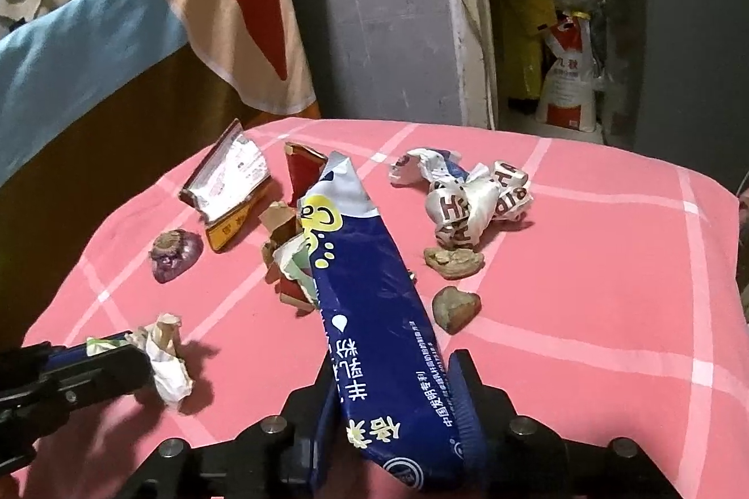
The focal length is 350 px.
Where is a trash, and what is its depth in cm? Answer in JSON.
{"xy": [454, 306], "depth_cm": 13.5}
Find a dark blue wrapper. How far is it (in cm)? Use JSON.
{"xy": [391, 380], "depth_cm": 10.0}
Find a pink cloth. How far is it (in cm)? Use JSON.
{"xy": [609, 326], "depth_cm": 11.5}
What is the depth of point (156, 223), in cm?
22.6
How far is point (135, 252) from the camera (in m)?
0.21
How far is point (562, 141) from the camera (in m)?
0.23
